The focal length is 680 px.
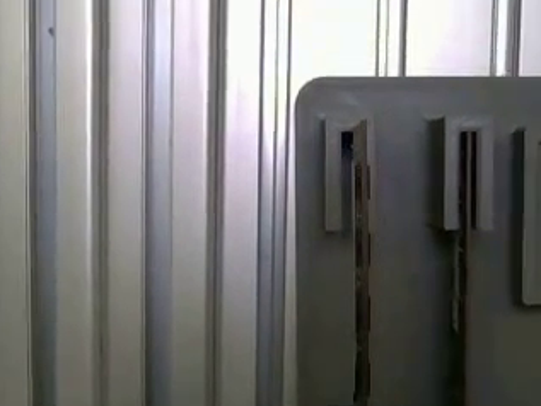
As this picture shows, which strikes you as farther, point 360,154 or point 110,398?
point 110,398

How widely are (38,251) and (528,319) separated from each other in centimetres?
16.9

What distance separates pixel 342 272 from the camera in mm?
224

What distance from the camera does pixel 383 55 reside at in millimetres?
228

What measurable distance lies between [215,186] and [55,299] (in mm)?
68

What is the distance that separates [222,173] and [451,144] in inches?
3.03

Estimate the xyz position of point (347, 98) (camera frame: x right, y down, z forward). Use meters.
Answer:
(0.026, -0.035, 0.223)

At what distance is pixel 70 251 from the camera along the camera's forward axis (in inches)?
9.27

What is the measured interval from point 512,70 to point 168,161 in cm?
12.1

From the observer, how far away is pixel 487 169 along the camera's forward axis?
0.20 m

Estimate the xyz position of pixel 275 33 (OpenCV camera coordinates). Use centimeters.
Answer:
(0.2, -5.7, 22.9)

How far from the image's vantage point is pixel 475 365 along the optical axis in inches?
8.83

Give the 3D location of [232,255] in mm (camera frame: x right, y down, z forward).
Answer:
(-13, 18, 232)

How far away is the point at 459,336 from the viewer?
22.0 centimetres

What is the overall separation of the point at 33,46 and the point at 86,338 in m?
0.10

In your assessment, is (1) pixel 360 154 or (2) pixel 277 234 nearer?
(1) pixel 360 154

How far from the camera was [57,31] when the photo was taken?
0.23 m

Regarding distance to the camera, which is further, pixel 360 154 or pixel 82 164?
pixel 82 164

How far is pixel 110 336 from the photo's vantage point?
236 millimetres

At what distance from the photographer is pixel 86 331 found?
0.775 feet

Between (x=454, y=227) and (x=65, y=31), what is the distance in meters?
0.14
